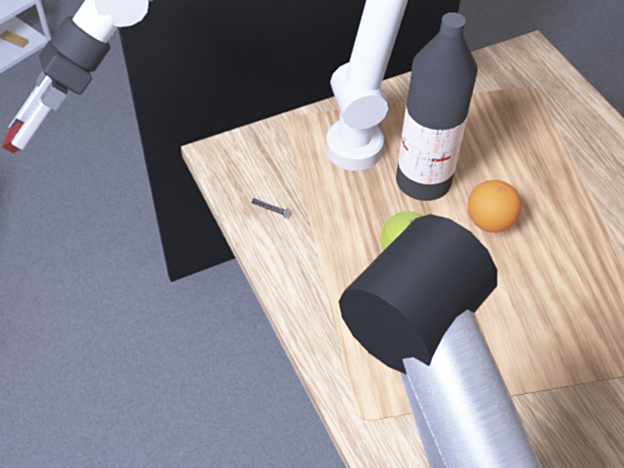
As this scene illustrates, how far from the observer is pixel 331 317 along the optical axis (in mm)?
1187

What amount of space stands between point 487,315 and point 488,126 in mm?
371

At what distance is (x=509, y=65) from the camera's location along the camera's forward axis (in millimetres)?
1510

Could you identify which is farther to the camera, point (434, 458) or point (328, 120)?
point (328, 120)

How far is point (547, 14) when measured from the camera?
2742mm

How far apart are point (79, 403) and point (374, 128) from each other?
97.6 centimetres

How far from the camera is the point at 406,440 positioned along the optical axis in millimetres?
1080

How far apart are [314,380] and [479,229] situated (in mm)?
355

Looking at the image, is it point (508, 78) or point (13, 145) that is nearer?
point (13, 145)

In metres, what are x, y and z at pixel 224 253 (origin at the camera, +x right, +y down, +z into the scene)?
(-0.214, 0.047, 2.097)

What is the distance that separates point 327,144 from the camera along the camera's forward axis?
1352 mm

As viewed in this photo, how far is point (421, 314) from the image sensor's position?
2.163ft

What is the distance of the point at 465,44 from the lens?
111.8cm

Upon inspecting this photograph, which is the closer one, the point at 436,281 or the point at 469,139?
the point at 436,281

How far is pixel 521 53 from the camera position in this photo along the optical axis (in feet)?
5.022

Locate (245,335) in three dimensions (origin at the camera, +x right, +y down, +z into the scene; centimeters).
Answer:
(-15.6, 23.9, 200.1)

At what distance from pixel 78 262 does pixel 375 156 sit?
105.2 centimetres
